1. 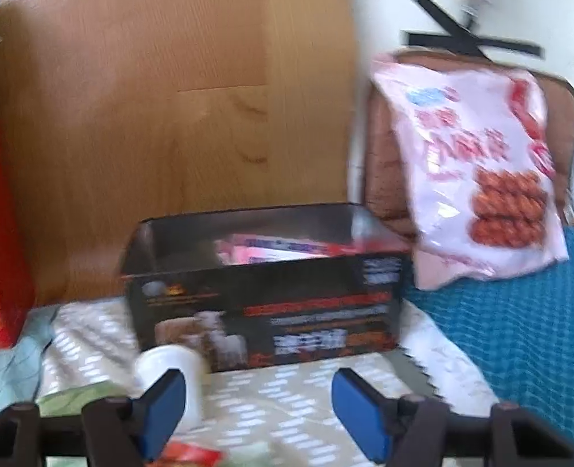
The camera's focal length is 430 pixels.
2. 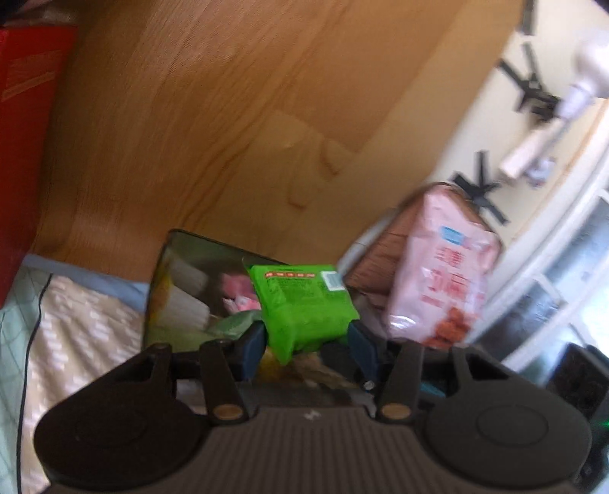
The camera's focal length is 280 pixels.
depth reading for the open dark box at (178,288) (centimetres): 15.7
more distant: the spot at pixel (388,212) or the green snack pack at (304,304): spot at pixel (388,212)
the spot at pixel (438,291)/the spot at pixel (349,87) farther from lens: spot at pixel (438,291)
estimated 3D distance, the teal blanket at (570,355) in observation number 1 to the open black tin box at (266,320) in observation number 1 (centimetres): 25.2
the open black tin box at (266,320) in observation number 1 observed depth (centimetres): 28.6
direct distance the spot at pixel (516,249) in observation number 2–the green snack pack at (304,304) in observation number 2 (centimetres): 58.4
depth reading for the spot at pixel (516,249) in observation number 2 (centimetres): 51.1
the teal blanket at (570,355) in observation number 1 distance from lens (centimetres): 28.6
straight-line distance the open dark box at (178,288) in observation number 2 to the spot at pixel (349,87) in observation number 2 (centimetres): 19.7
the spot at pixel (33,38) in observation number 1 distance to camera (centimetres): 31.6
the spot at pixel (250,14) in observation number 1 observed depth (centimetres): 35.7
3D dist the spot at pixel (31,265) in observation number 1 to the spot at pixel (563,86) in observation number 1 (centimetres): 71.7
